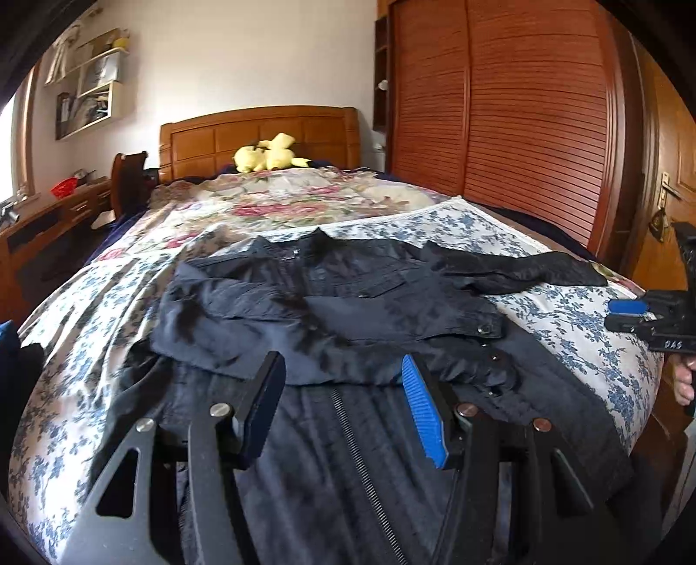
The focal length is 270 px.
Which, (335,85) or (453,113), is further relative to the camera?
(335,85)

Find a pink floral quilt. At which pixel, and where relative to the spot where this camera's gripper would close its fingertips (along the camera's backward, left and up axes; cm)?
(278,200), offset (-98.5, 29.8, 42.9)

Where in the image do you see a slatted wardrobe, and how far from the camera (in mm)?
(522, 109), 654 mm

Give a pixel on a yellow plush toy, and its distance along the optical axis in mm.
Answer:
[269,154], 1503 mm

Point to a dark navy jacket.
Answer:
(348, 296)

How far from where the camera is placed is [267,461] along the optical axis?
0.560 ft

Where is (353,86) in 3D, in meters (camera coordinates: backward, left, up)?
(-1.656, -0.066, 1.590)

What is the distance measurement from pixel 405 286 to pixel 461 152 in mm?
979

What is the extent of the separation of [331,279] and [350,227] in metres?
0.299

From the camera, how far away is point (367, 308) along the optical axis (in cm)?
35.3

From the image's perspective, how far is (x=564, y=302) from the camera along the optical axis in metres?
0.384

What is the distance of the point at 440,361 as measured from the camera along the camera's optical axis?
0.250 meters

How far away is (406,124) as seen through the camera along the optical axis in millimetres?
1394

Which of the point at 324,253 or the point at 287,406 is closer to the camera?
the point at 287,406

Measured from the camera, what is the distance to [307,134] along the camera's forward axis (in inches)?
65.61

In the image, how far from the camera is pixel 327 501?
141mm

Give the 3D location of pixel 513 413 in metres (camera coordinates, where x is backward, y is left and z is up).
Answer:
(-0.201, -0.162, -0.120)

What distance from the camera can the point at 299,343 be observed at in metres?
0.286

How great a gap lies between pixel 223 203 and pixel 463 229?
96.7cm

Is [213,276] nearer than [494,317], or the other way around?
[494,317]

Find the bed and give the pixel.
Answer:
[587, 321]

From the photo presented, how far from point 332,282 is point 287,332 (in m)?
0.168
